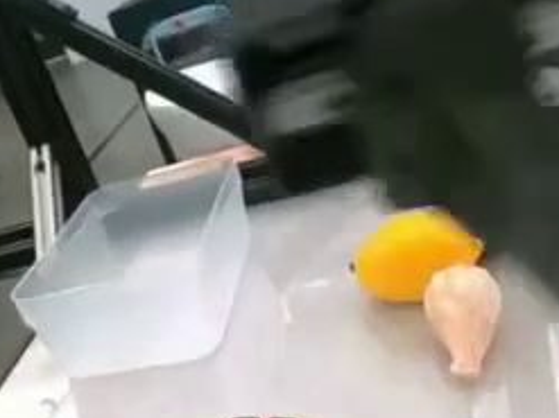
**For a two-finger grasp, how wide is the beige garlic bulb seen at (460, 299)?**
3.5 cm

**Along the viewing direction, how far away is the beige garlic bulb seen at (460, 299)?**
35.9 cm

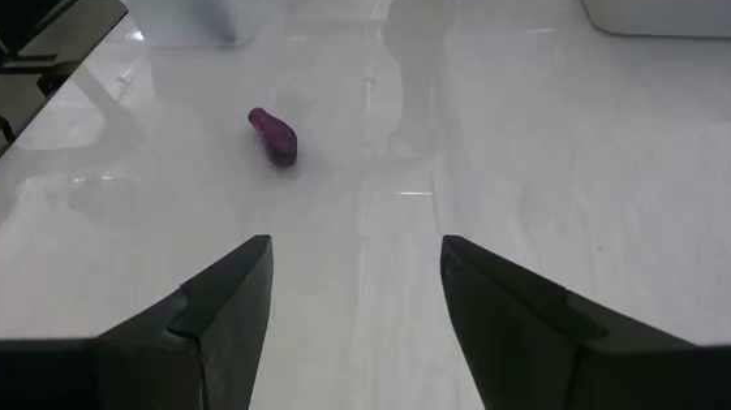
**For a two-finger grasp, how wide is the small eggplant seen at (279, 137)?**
2.1 cm

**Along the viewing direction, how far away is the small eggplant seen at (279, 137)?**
28.3 cm

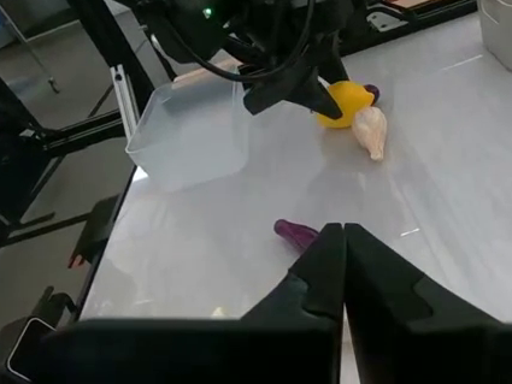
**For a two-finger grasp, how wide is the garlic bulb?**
3.2 cm

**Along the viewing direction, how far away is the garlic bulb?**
39.8 cm

